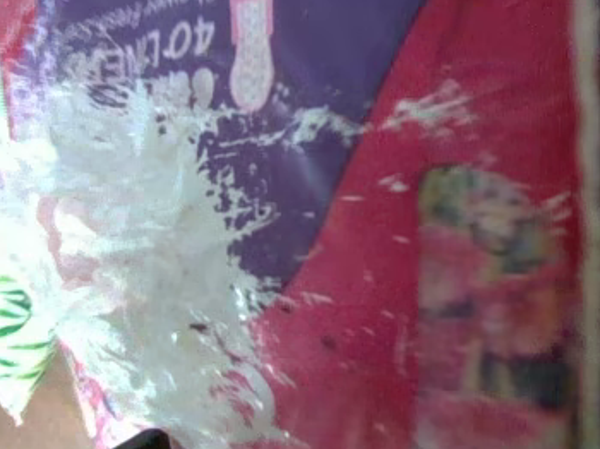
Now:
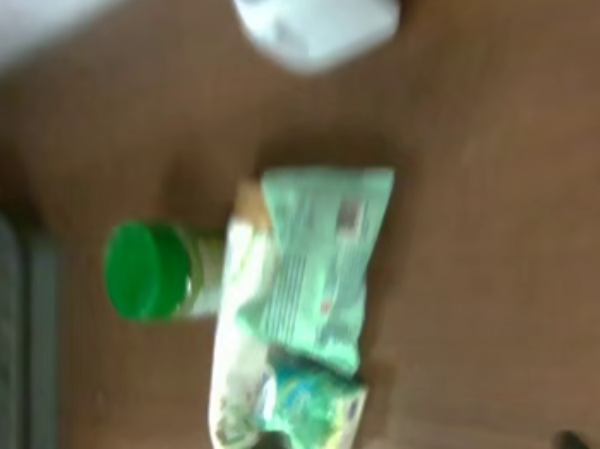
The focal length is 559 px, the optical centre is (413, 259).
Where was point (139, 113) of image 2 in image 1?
out of view
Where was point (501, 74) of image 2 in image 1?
out of view
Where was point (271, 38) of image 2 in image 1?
out of view
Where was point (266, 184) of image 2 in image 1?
out of view
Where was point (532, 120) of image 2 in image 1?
out of view
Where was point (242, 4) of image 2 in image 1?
out of view
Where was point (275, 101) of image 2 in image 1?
out of view
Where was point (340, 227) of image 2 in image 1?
out of view
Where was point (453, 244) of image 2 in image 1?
out of view
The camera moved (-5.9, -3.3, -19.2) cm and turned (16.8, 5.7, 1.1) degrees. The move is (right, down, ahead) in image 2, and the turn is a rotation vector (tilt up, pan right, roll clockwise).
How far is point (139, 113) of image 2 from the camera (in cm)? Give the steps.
Same point in image 1: out of view, so can't triangulate
Estimated depth ≈ 51.6 cm
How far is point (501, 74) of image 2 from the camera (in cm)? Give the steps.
Same point in image 1: out of view, so can't triangulate
Estimated depth ≈ 31.3 cm
